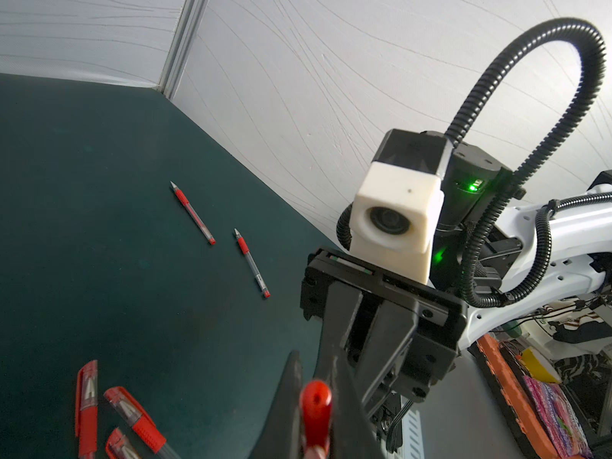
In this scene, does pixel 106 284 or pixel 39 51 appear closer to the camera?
pixel 106 284

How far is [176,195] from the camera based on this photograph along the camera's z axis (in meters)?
0.437

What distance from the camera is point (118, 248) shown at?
319mm

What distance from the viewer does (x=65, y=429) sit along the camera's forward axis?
202mm

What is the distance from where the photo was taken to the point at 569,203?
280 mm

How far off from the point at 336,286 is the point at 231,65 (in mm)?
657

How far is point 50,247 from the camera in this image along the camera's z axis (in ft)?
0.908

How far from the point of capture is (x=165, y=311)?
0.301m

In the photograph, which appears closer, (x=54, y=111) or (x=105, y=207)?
(x=105, y=207)

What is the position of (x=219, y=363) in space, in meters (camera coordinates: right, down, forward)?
(-0.097, 0.141, 0.298)

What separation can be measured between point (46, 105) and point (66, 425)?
43.7 centimetres

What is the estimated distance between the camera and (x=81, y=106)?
44.9 cm

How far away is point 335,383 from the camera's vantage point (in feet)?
0.254

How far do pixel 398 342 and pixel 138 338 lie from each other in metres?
0.258

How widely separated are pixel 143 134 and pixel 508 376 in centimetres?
90.1

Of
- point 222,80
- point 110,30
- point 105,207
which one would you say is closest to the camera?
point 105,207

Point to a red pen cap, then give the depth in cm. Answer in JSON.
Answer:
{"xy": [316, 401], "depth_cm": 7.1}

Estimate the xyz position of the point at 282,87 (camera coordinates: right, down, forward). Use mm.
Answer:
(-55, -320, 610)
